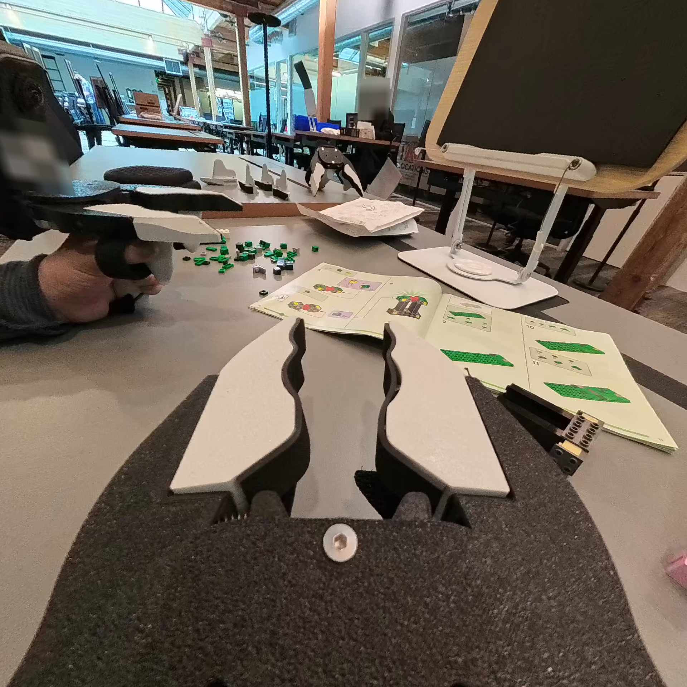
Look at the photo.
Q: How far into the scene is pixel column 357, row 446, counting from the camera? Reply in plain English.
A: Pixel column 357, row 446 appears at a camera distance of 7.7in.
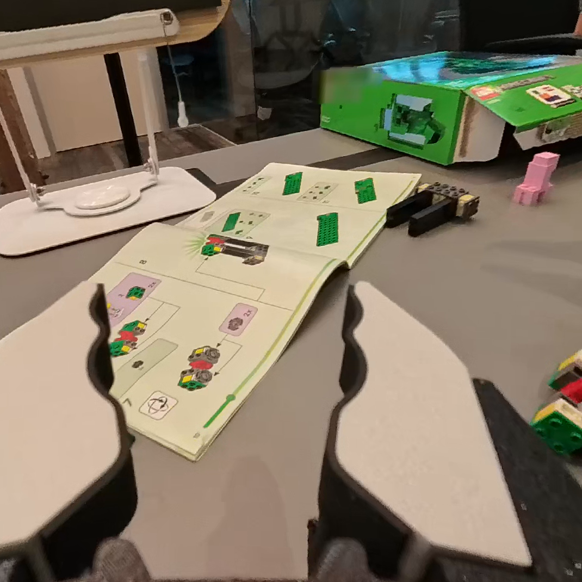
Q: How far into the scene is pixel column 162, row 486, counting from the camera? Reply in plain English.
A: Pixel column 162, row 486 appears at a camera distance of 7.2in.
